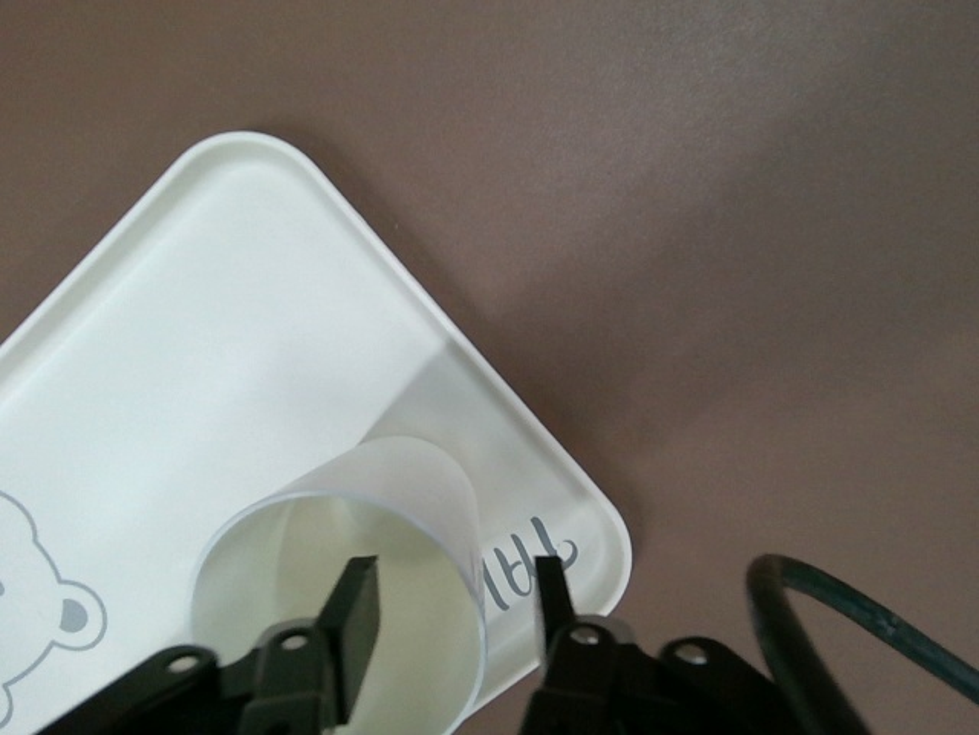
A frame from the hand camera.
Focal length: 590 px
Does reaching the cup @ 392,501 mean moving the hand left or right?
left
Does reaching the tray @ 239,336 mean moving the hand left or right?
left
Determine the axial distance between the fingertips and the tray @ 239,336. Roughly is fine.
about 6 centimeters
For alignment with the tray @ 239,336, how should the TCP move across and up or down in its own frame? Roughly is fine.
8 centimeters to the left / 7 centimeters up
